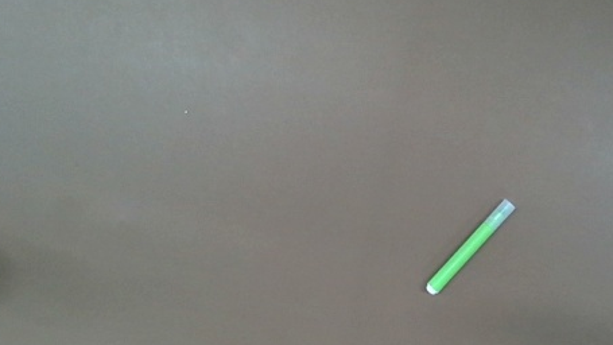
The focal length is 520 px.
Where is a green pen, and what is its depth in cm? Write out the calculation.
Position in the image: (500, 213)
Endpoints: (429, 292), (510, 202)
Span in the image = sqrt((510 - 429)**2 + (292 - 202)**2) = 121 px
True span ~ 13.3 cm
Depth = focal length * true span / span in the image = 520 * 13.3 / 121 = 57.2 cm
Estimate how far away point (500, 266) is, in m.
0.582
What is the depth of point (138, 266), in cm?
59.6
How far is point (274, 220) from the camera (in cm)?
58.3
